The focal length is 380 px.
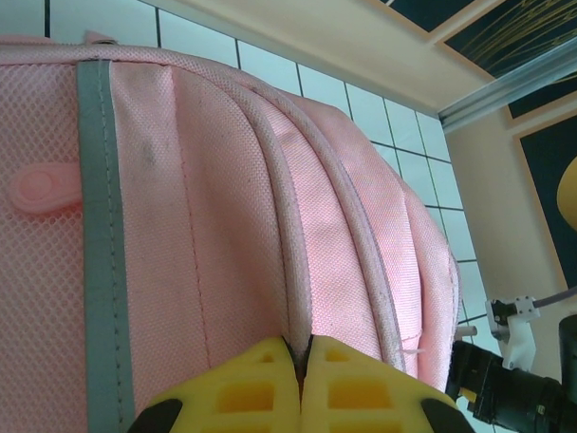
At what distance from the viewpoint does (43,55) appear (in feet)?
0.419

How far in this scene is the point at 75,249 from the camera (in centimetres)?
12.5

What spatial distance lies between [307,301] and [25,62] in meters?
0.122

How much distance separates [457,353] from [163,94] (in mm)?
374

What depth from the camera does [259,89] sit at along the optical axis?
13.3 cm

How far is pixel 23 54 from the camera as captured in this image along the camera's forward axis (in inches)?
4.96

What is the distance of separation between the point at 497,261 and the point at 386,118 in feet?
1.240

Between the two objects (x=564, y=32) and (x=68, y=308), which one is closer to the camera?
(x=68, y=308)

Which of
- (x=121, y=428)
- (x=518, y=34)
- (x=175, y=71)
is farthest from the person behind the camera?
(x=518, y=34)

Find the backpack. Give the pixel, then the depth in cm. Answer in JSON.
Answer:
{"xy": [228, 181], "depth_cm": 11.9}

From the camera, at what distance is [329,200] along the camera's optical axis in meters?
0.125

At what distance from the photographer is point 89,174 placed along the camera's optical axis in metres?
0.125

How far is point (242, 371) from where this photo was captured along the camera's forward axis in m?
0.073

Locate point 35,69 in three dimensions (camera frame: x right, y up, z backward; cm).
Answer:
(-8.6, 5.0, -12.7)

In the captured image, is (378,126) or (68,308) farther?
(378,126)

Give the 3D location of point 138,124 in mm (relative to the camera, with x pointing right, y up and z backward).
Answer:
(-52, 31, -129)

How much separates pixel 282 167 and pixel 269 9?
443 mm

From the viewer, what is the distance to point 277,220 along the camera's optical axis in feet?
0.359
